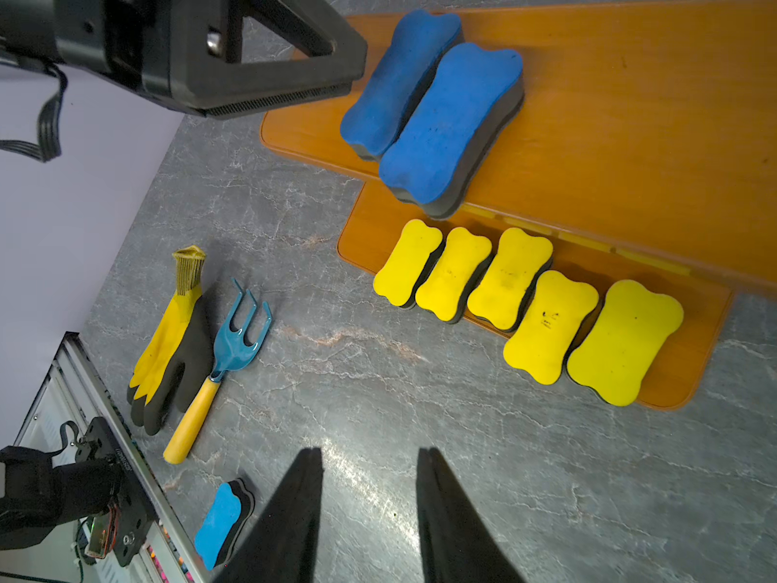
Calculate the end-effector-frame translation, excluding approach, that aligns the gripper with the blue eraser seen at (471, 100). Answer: right 4.4cm / up 9.1cm
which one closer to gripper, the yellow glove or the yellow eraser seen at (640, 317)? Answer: the yellow eraser
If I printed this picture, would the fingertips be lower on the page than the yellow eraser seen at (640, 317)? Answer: yes
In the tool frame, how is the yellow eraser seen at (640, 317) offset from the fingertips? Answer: right 17.1cm / down 2.1cm / forward 11.4cm
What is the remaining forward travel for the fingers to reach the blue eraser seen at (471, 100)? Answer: 9.5cm
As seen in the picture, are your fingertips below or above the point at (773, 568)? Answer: above
